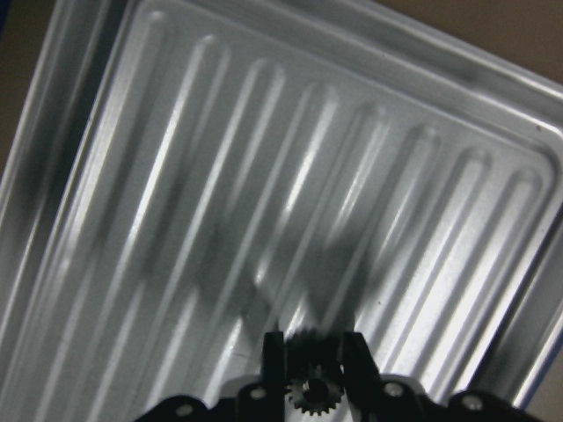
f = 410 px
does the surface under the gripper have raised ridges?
yes, it does
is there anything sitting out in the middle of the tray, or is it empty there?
it's empty there
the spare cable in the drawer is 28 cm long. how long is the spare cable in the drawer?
28 cm
What depth would a depth sensor at the camera report for the ribbed metal tray at (265, 176)? Roughly is fine.
approx. 150 mm
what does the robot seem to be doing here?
it seems to be holding a small toothed part over a metal tray, maybe to pick it up or put it down.
